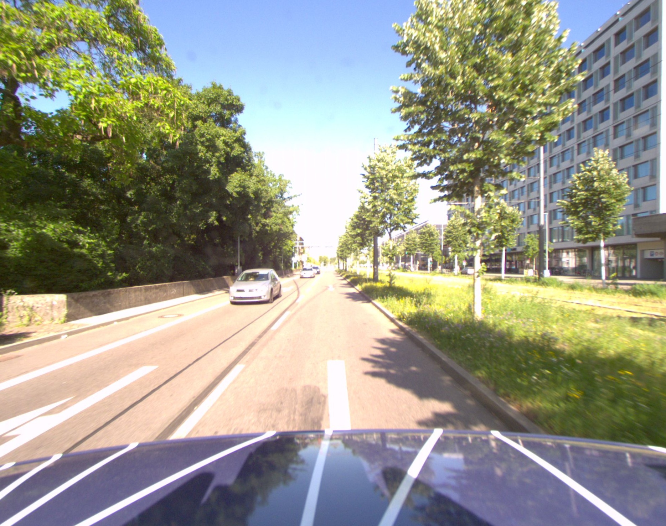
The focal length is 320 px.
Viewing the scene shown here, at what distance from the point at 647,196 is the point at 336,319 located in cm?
4538

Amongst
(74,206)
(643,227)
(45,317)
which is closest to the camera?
(45,317)

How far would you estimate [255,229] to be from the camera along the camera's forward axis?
32.7 m

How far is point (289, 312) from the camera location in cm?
1161

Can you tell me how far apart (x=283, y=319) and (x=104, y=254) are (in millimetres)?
7670

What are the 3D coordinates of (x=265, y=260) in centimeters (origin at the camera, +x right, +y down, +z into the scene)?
(-860, -30, 4111)

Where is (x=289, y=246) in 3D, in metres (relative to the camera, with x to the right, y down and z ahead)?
(-8.92, -3.32, 66.38)

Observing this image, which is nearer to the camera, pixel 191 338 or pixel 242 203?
pixel 191 338

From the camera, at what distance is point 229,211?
72.3ft

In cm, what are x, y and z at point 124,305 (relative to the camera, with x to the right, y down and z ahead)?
(-748, 153, 1147)

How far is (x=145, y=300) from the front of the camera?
12.8 m

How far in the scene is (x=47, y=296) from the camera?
396 inches

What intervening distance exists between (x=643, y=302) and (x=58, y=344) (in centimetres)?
1849

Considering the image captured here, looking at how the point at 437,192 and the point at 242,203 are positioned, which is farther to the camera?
the point at 242,203

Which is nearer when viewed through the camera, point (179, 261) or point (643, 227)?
point (179, 261)

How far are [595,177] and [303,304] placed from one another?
16.5 meters

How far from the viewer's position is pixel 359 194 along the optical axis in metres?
16.1

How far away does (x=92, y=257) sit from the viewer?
11124 millimetres

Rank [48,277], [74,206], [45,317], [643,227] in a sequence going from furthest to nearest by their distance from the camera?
[643,227]
[74,206]
[48,277]
[45,317]

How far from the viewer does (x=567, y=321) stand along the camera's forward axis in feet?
25.3

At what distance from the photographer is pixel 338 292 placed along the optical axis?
18766mm

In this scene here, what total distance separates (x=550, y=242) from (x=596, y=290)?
4218cm

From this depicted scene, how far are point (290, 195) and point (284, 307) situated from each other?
104ft
